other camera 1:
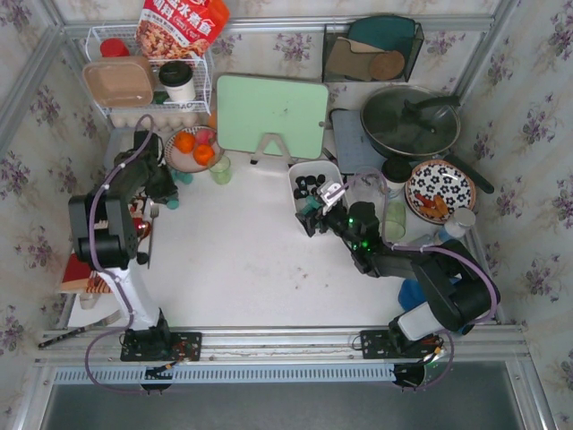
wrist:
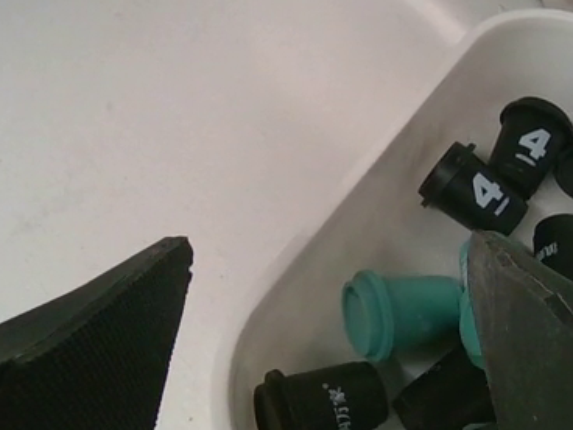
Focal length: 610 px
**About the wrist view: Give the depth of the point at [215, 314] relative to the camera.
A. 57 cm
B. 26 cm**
B

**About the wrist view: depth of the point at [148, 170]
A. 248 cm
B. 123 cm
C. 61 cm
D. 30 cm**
D

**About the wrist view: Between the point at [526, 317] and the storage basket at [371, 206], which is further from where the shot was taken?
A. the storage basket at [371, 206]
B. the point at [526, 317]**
A

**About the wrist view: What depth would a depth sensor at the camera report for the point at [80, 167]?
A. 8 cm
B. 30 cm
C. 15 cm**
B

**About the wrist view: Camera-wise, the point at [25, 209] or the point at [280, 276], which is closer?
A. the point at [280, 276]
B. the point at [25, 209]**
A

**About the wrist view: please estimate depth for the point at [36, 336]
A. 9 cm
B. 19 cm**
A

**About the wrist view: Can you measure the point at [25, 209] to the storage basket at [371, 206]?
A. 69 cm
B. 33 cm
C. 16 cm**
C

